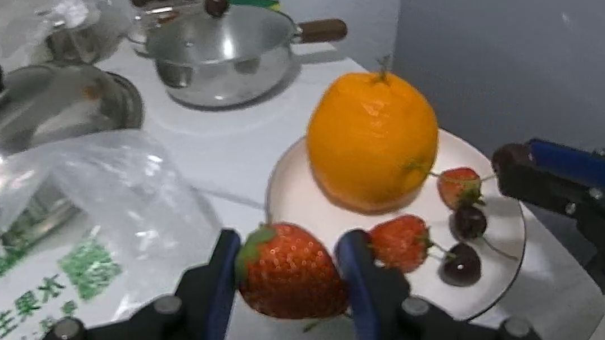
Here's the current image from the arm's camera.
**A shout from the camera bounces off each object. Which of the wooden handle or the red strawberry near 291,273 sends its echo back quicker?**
The red strawberry.

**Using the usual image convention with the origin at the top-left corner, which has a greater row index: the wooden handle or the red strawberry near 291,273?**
The red strawberry.

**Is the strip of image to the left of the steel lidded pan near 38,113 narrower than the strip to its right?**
Yes.

